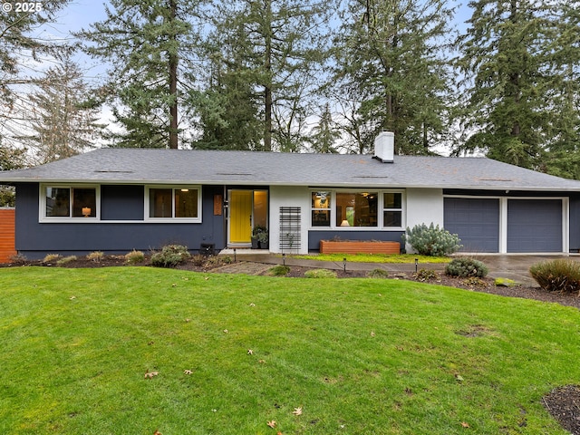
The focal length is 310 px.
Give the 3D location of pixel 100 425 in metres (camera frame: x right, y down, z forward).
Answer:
(-1.32, 1.45, 2.13)

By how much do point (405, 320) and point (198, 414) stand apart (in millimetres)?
2857

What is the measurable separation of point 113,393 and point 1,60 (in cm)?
1062

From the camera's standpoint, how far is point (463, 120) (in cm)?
1948

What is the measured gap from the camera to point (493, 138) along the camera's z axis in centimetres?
1922

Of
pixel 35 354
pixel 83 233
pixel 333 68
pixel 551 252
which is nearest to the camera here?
pixel 35 354

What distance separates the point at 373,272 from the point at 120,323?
4.99m

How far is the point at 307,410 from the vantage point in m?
2.32

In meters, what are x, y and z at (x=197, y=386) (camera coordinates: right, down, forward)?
(-0.79, 1.43, 2.59)

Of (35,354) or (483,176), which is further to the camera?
(483,176)

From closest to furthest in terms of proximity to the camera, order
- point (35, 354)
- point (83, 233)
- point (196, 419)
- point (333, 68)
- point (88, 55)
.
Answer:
point (196, 419)
point (35, 354)
point (83, 233)
point (88, 55)
point (333, 68)

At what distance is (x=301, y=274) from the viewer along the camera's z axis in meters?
6.87

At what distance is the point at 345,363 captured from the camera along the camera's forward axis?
2.98 metres

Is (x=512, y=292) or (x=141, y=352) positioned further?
(x=512, y=292)

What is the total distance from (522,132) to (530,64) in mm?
3887

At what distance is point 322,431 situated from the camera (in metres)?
2.11

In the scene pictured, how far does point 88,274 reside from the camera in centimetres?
660

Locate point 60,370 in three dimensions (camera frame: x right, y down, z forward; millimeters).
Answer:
(-2114, 1405, 2812)

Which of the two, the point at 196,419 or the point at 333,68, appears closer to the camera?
the point at 196,419

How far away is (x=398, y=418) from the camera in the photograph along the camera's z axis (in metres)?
2.25

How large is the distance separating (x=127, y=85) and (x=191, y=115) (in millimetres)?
3235

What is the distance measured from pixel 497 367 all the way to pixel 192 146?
1762 cm

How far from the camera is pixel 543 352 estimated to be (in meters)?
3.29
